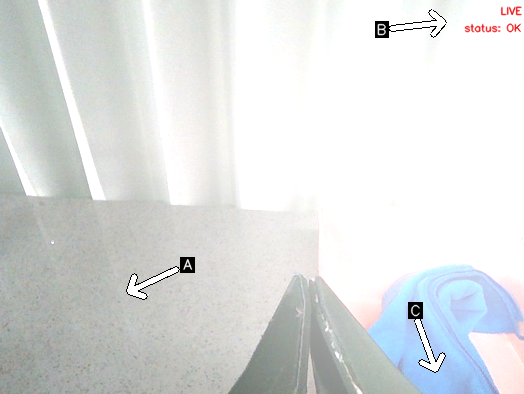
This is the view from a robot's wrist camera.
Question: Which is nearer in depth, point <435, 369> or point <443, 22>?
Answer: point <435, 369>

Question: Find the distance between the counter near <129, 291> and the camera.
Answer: about 51.4cm

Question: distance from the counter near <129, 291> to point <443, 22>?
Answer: about 58.8cm

